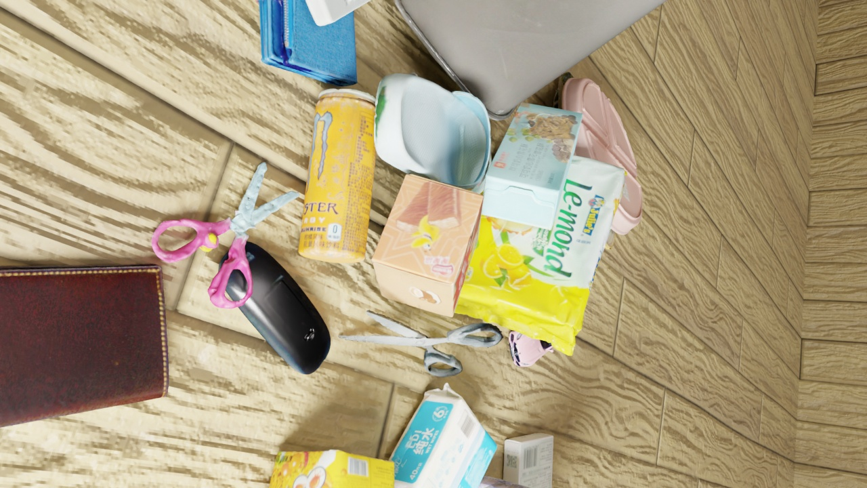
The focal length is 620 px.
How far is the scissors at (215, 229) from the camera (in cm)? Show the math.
Edge pixels: (298, 192), (209, 297)
Real size across the line of sight ~ 10.8 cm
Apparent size = sqrt((298 - 209)**2 + (297 - 192)**2) = 138 px
Distance from the camera = focal length * real size / apparent size = 620 * 10.8 / 138 = 48.5 cm
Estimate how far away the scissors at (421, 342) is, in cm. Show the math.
Edge pixels: (340, 338), (502, 336)
Real size across the line of sight ~ 16.3 cm
Apparent size = sqrt((502 - 340)**2 + (338 - 336)**2) = 162 px
Distance from the camera = focal length * real size / apparent size = 620 * 16.3 / 162 = 62.4 cm
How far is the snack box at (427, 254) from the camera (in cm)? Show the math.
Edge pixels: (444, 184), (407, 305)
Real size across the line of sight ~ 12.1 cm
Apparent size = sqrt((444 - 407)**2 + (305 - 184)**2) = 127 px
Distance from the camera = focal length * real size / apparent size = 620 * 12.1 / 127 = 59.1 cm
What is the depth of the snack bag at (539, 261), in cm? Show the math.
Edge pixels: (580, 156), (526, 336)
Real size across the line of sight ~ 21.4 cm
Apparent size = sqrt((580 - 526)**2 + (336 - 156)**2) = 188 px
Distance from the camera = focal length * real size / apparent size = 620 * 21.4 / 188 = 70.6 cm
